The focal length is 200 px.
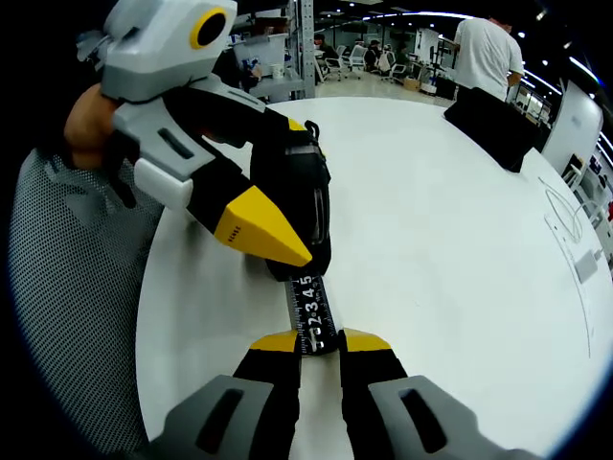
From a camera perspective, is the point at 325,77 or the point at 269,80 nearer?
the point at 269,80

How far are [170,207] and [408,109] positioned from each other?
0.499 m

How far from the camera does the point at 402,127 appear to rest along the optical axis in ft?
0.996

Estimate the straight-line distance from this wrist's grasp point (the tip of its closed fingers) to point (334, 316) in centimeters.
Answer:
1.2

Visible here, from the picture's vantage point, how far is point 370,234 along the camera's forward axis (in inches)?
6.69

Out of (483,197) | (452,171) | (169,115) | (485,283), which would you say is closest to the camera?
(169,115)

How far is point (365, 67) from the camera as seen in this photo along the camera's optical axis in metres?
3.379

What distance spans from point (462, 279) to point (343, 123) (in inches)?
11.62

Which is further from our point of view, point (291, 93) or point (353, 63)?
point (353, 63)

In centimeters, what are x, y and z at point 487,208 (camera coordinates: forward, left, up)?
(18.6, -21.6, 3.4)

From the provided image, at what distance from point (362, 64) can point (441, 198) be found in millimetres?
4938

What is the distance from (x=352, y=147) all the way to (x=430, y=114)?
31.0 cm

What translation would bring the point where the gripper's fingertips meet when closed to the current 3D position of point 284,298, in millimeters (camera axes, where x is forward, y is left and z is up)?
(14, 26, 17)

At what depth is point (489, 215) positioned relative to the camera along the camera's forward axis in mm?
180

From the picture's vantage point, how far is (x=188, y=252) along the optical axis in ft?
0.543

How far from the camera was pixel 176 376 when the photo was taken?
0.324ft

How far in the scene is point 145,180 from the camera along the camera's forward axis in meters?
0.073

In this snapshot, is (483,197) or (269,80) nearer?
(483,197)

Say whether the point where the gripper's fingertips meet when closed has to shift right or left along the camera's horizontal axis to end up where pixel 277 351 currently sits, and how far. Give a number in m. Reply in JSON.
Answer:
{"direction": "left", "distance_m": 0.021}

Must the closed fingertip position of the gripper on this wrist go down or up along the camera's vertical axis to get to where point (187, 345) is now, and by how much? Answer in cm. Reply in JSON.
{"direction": "down", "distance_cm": 2.2}

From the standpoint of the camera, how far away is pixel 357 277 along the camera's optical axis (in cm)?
14.7

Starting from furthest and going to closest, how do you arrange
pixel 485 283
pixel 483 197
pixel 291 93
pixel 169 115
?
1. pixel 291 93
2. pixel 483 197
3. pixel 485 283
4. pixel 169 115

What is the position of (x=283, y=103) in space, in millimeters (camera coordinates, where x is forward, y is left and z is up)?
(397, 75, 308)

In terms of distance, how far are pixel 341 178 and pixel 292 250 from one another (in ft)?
0.454

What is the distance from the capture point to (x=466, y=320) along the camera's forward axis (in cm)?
11.8

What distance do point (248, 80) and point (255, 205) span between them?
3.413 ft

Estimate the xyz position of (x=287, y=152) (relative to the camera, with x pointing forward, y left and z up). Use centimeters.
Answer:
(10.3, 1.5, 4.5)
